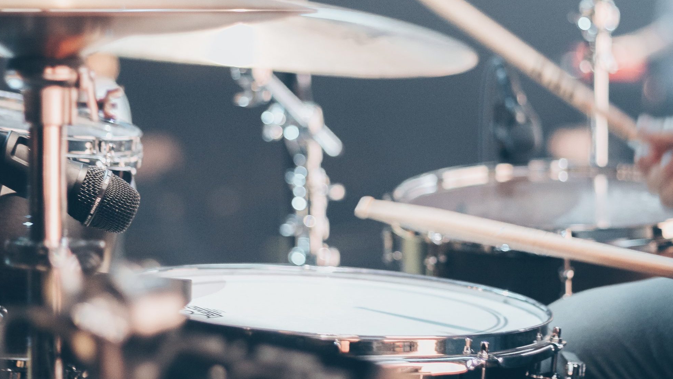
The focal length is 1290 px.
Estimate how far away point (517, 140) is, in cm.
168.6
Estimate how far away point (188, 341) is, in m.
0.80
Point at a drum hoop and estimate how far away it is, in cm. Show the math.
Position in the image: (396, 340)
Endpoints: (148, 270), (546, 340)
Size in pixels = √((546 - 148)² + (340 - 270)²) = 404 px
Physical size ≈ 31.5 cm
Depth = focal length · physical size / size in pixels = 1290 · 31.5 / 404 = 100.6 cm
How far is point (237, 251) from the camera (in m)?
2.34
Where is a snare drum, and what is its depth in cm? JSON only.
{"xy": [536, 208], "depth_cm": 158.0}
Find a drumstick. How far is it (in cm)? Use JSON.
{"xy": [514, 236], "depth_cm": 117.7}
